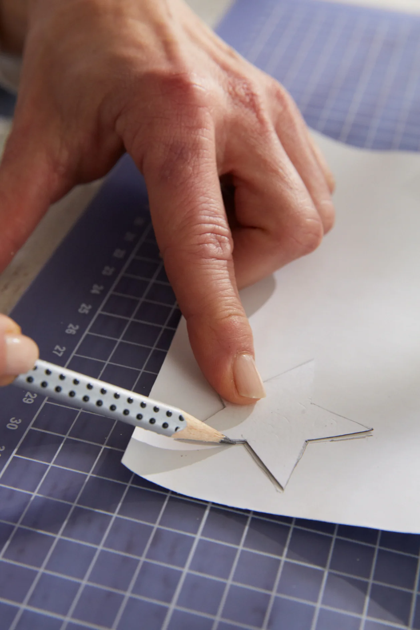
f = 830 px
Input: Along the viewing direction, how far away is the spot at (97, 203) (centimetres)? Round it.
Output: 32
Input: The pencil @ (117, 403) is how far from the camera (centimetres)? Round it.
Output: 21
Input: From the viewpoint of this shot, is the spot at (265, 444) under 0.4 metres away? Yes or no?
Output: yes
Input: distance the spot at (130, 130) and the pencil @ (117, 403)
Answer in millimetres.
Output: 102
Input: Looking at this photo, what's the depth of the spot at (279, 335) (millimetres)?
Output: 267
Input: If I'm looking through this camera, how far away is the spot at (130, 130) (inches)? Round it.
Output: 11
